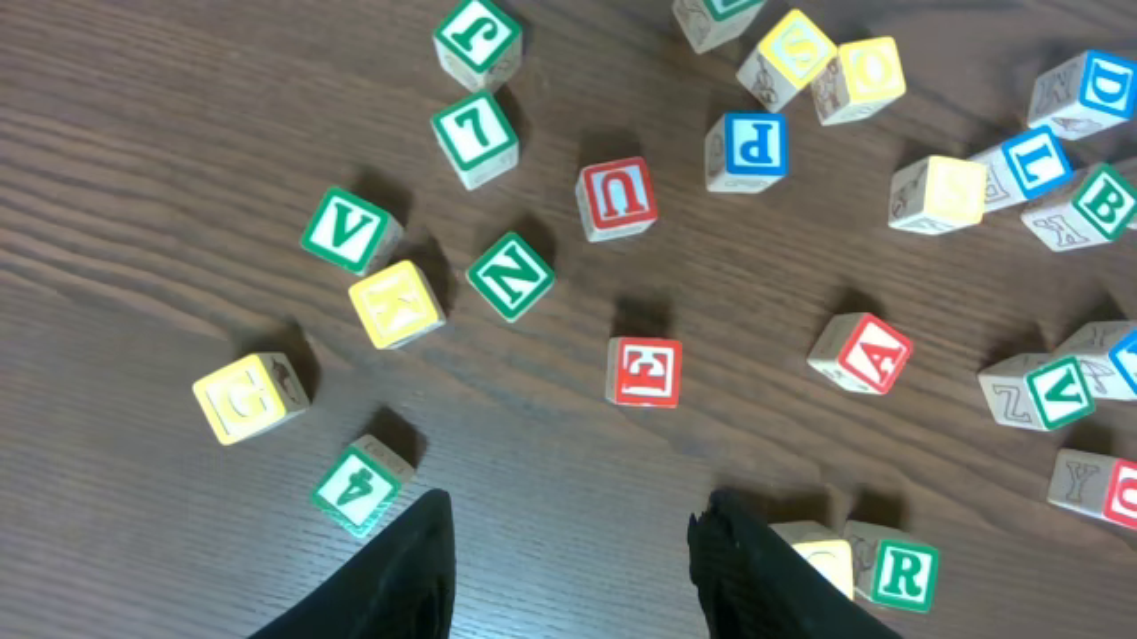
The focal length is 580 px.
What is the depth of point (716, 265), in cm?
29.6
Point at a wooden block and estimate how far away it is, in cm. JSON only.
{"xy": [475, 134], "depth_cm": 25.8}
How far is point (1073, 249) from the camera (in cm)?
31.4
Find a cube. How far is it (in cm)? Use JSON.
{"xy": [791, 55], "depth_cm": 27.3}
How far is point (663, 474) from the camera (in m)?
0.288
